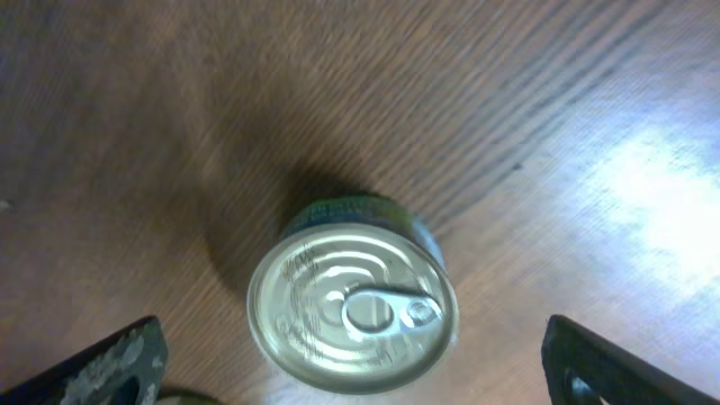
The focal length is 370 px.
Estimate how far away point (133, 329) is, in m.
0.082
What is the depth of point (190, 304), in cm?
17.5
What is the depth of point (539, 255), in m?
0.155
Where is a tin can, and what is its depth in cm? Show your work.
Position in the image: (353, 304)
Endpoints: (251, 329), (443, 267)
Span in the image = sqrt((443 - 251)^2 + (329 - 267)^2) = 202 px
Physical span: about 7.5 cm
Distance from the camera = focal length * physical span / span in the image = 370 * 7.5 / 202 = 13.7 cm
